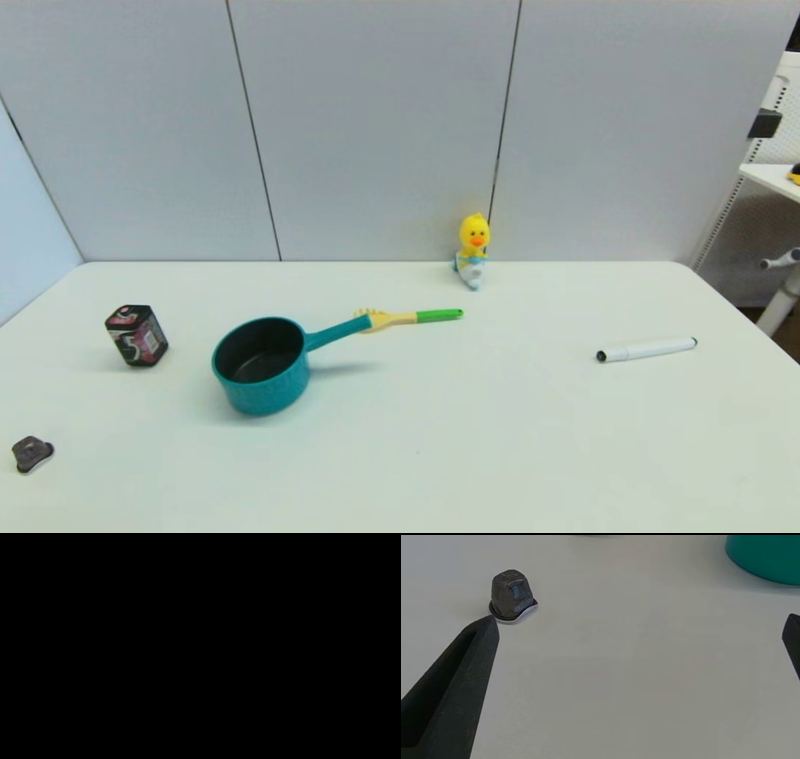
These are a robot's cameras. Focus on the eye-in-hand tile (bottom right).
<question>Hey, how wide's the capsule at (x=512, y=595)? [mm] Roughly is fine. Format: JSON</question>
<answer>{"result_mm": 33}</answer>
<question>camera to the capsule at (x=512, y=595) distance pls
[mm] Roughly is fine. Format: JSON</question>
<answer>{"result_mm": 270}</answer>
